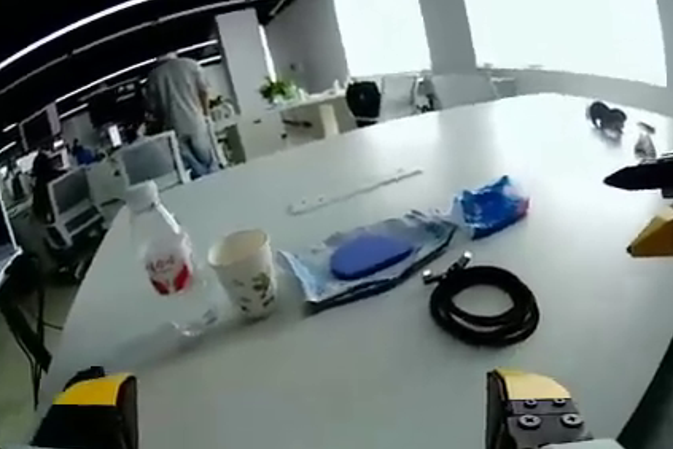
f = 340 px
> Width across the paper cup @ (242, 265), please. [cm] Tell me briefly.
5.7 cm or so.
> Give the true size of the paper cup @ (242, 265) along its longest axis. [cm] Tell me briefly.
Roughly 9.8 cm.
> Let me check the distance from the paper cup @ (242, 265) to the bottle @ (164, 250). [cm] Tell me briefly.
Around 8.0 cm.
